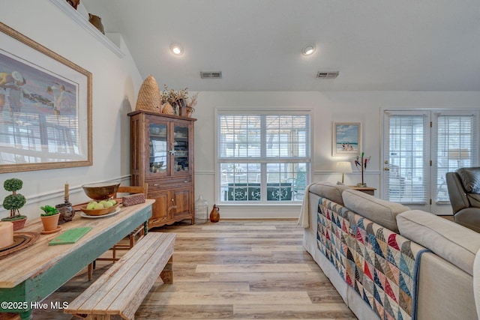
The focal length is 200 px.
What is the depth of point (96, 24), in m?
2.41
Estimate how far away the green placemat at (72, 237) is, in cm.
114.8
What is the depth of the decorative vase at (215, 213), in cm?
359.0
